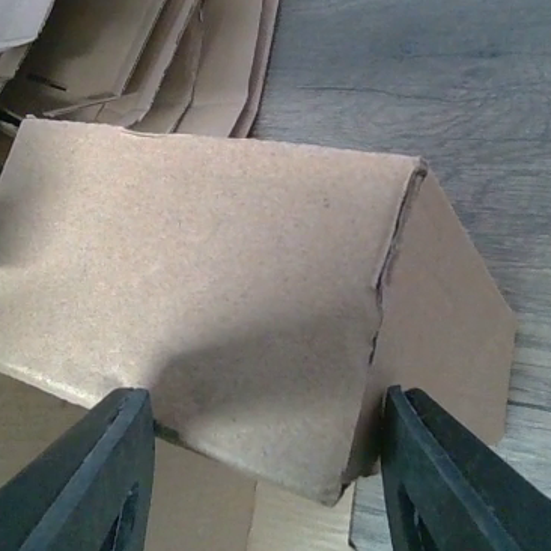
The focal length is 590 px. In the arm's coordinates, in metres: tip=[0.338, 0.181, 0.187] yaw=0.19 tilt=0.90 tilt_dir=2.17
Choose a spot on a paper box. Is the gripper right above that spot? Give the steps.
Paper box: at (258, 282)
Where the gripper would land: (267, 422)
Gap right in the image ≈ 0.004 m
Gap up in the image ≈ 0.021 m
Image right, in the arm's axes = (cos(yaw), sin(yaw)) = (cos(0.19), sin(0.19)) = (0.982, 0.189)
Image up, in the arm's axes = (-sin(yaw), cos(yaw)) = (-0.189, 0.982)
Move = gap right × image right + gap up × image up = 0.004 × (0.982, 0.189) + 0.021 × (-0.189, 0.982) = (0.000, 0.021) m
Target = tip + move = (0.338, 0.181) + (0.000, 0.021) = (0.338, 0.202) m
Distance to move = √(0.000² + 0.021²) = 0.021 m
Lined up (within 0.02 m)? 0.021 ≥ 0.02, so no
